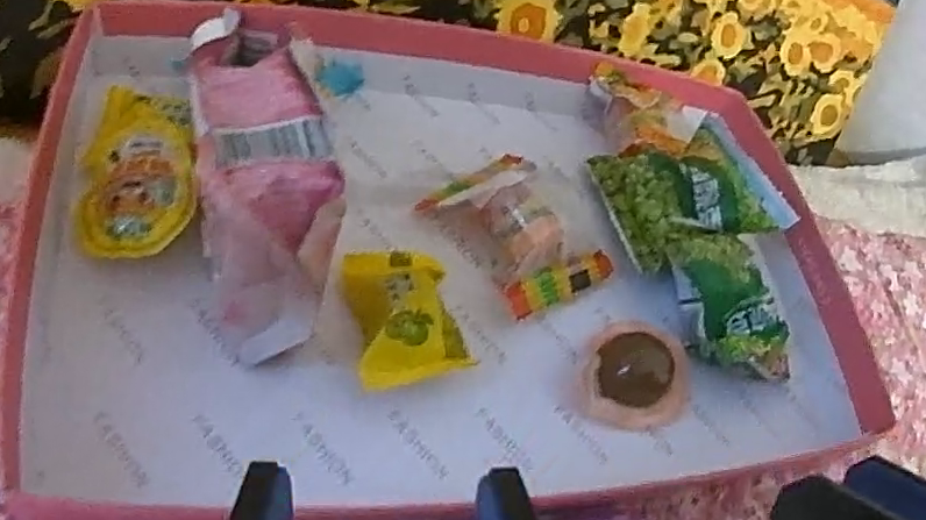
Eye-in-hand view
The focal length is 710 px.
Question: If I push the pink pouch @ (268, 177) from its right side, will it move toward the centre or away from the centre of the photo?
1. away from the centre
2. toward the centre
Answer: 1

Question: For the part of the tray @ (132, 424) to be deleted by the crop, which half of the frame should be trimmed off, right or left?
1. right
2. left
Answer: 2

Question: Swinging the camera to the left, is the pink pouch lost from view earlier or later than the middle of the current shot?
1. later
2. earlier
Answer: 1

